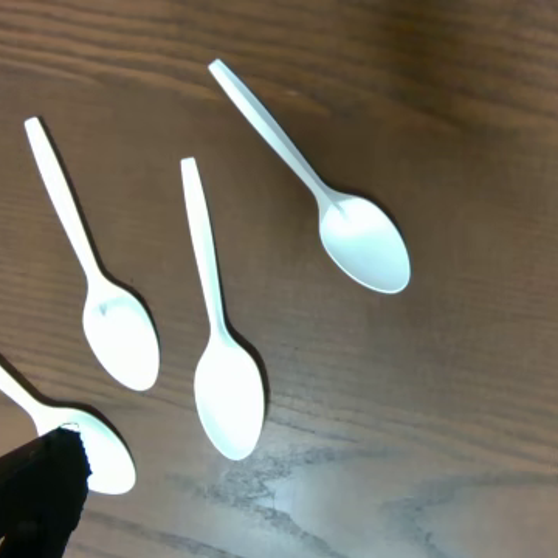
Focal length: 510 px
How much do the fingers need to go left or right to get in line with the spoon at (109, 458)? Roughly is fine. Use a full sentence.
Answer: To line the gripper up with the spoon at (109, 458), it needs to move 12 centimetres to the left.
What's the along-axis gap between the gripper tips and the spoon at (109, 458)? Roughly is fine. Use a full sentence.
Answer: The forward offset of the spoon at (109, 458) from the gripper's fingertips along the tool axis is 14 centimetres.
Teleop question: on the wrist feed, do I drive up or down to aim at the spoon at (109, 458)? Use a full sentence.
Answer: To face the spoon at (109, 458) head-on, the arm should shift in its camera frame down.
